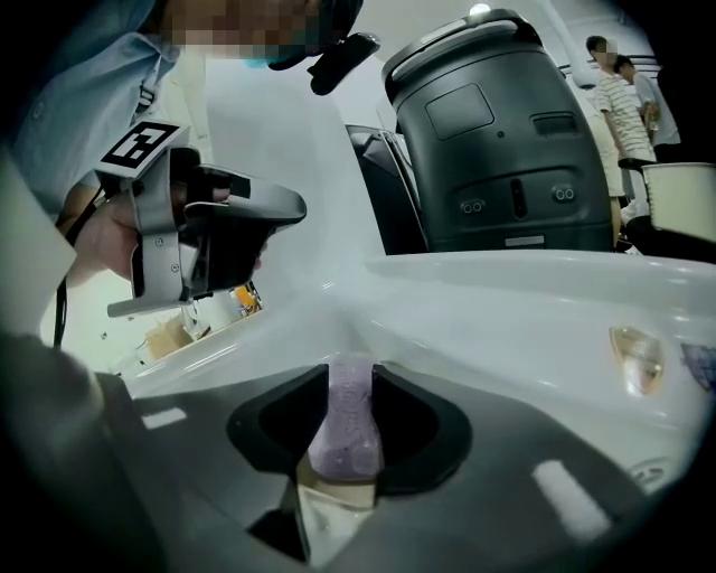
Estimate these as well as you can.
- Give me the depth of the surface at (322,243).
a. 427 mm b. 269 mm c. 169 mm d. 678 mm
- b
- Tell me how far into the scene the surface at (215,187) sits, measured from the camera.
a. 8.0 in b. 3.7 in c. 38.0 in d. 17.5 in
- b
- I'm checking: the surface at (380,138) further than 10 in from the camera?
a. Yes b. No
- a
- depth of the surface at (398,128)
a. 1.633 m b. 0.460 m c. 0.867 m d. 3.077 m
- b
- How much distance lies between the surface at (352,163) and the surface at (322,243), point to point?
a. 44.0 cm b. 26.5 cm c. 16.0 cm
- c
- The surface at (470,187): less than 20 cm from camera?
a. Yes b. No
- b
